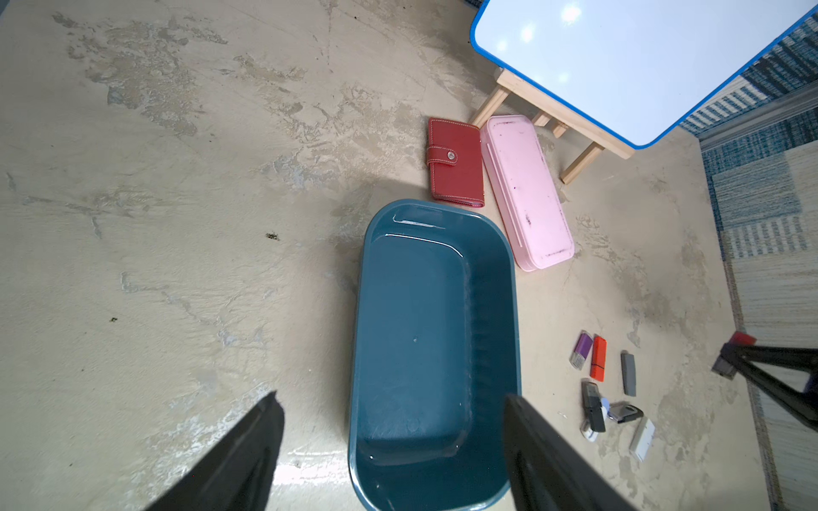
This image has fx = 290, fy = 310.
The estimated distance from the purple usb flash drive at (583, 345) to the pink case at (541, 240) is 158 millimeters.
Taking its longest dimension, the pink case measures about 198 millimeters.
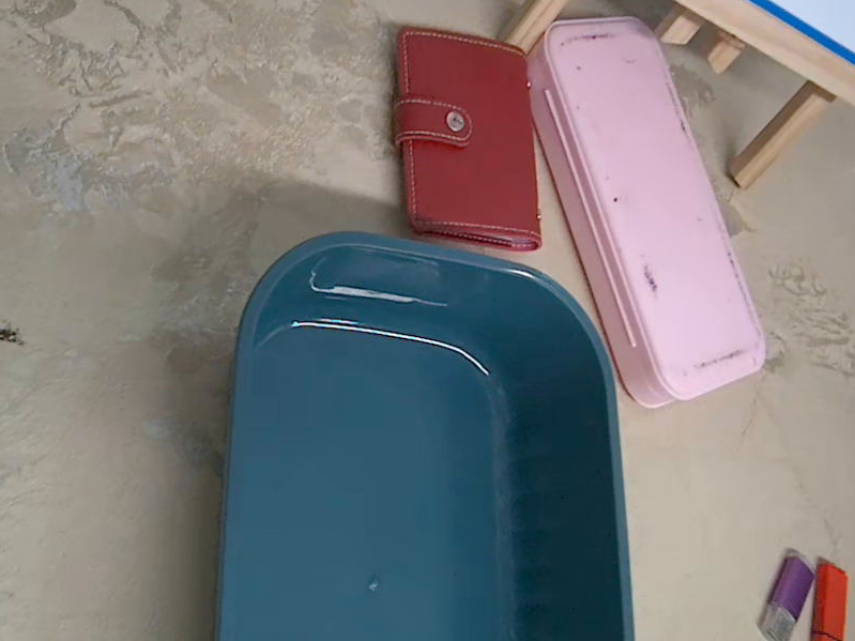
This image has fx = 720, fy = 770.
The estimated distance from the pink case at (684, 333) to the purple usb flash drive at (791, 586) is 155 millimeters.
